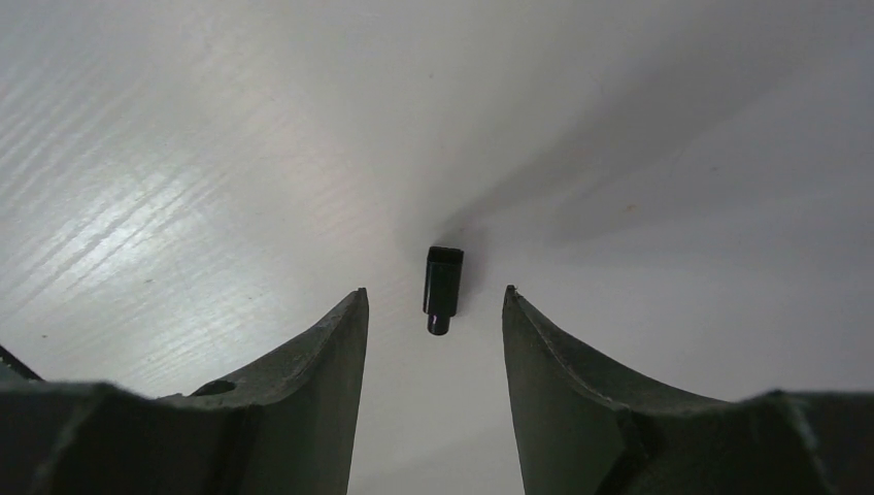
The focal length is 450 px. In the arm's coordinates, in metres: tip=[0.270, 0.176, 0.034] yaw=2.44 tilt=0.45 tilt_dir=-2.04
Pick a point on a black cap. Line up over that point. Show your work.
Black cap: pixel (444, 257)
Spot straight below the gripper: (440, 277)
Gap right in the image ≈ 0.001 m
Gap up in the image ≈ 0.007 m
Image right, in the arm's axes = (cos(yaw), sin(yaw)) = (cos(2.44), sin(2.44)) = (-0.764, 0.645)
Image up, in the arm's axes = (-sin(yaw), cos(yaw)) = (-0.645, -0.764)
Move = gap right × image right + gap up × image up = 0.001 × (-0.764, 0.645) + 0.007 × (-0.645, -0.764) = (-0.005, -0.005) m
Goal = tip + move = (0.270, 0.176) + (-0.005, -0.005) = (0.265, 0.171) m
Length of the move = √((-0.005)² + (-0.005)²) = 0.007 m
Lined up before moving (within 0.02 m)? 0.007 < 0.02, so yes
